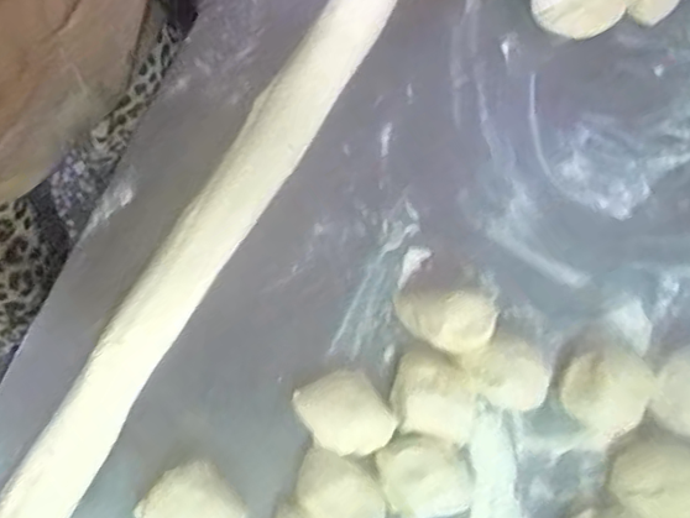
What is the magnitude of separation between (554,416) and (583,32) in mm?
267

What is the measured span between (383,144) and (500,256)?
0.109 meters

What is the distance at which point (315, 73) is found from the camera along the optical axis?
0.461 m

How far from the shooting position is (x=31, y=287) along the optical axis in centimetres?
70.3

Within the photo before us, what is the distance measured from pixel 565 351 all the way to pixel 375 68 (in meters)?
0.232

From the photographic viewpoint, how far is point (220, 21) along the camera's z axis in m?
0.491

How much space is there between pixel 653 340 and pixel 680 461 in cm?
7.8

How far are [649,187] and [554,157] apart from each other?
0.228 ft

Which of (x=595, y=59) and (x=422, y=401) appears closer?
(x=422, y=401)

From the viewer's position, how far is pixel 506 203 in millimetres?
492

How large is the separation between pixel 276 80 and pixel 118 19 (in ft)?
0.361

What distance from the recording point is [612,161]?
0.509 metres

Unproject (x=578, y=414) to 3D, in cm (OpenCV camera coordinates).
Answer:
(14.2, 9.6, 45.0)

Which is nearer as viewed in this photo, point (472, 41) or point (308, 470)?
point (308, 470)

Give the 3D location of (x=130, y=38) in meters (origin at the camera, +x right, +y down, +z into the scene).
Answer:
(-0.152, -0.156, 0.485)

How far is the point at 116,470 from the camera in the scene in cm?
42.4

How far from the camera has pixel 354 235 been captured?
476mm

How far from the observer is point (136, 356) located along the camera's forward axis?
40.8 cm

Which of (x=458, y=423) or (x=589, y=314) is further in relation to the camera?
(x=589, y=314)

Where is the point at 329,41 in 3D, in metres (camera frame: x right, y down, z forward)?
(-0.011, -0.145, 0.468)

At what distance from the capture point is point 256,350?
17.73 inches
